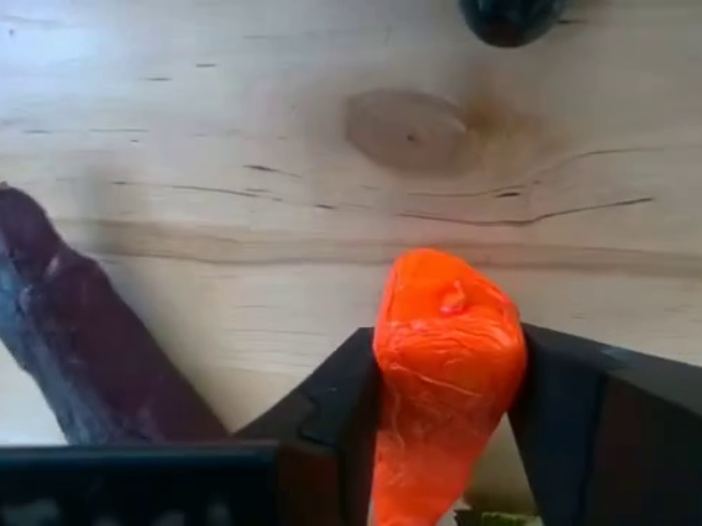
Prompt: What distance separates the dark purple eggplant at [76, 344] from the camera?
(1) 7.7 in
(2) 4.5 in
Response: 2

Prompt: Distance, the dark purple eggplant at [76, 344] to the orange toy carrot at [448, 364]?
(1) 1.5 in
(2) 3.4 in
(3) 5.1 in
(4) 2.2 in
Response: 2

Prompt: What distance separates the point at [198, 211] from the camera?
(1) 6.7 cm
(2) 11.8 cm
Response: 2

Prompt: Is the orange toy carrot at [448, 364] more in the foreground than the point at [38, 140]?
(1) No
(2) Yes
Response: 2

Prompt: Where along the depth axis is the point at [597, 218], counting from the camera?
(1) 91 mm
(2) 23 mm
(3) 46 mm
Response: 1

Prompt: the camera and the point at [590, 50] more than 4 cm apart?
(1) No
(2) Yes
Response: 2

